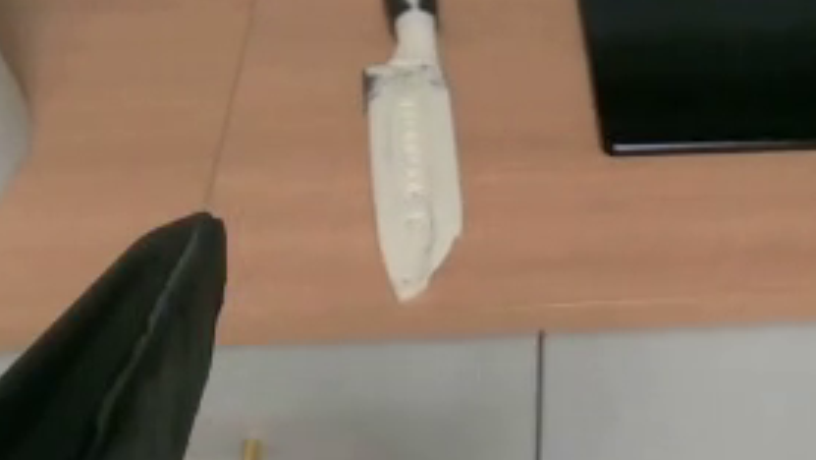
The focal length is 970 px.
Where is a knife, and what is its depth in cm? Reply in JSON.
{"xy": [405, 86], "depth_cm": 49.9}
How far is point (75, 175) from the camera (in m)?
0.478
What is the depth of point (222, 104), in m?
0.513
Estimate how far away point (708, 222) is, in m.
0.469
